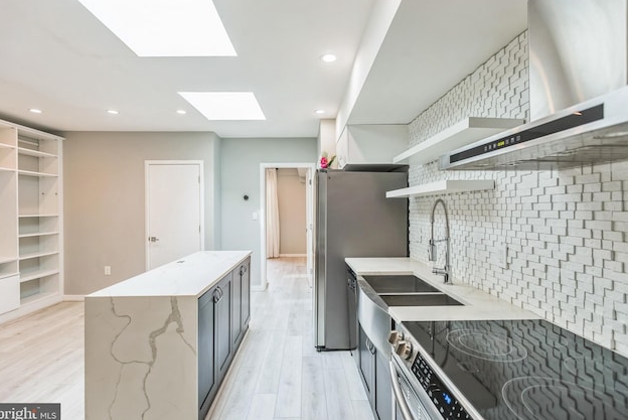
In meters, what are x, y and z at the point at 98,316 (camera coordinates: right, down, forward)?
(-1.19, 0.59, 1.72)

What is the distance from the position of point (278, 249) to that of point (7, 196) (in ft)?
18.6

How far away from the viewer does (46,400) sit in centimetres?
215

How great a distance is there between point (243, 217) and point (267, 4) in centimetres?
360

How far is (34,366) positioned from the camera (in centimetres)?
262

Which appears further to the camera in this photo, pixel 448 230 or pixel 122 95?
pixel 122 95

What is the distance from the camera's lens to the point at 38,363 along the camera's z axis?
2673 mm

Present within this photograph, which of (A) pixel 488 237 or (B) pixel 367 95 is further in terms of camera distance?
(B) pixel 367 95

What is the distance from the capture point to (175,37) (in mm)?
2270

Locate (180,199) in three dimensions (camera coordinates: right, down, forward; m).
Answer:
(-2.01, -0.15, 4.69)

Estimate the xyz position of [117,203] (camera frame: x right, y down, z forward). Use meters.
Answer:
(-2.96, -0.09, 4.69)

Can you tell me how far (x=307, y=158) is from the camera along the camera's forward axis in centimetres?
502

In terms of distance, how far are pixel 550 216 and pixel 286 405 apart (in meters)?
1.91

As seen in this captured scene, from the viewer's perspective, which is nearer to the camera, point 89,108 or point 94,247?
point 89,108

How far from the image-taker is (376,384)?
5.73ft

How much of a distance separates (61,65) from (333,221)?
8.42 feet

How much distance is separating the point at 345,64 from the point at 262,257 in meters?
3.32

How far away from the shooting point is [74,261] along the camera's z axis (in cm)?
464

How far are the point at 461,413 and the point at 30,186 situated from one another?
5.60 metres

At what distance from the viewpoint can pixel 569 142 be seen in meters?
0.71

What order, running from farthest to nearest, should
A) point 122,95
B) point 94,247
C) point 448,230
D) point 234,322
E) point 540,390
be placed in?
point 94,247 → point 122,95 → point 234,322 → point 448,230 → point 540,390

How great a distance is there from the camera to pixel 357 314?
2.24m

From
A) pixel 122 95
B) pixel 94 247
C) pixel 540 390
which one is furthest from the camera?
pixel 94 247
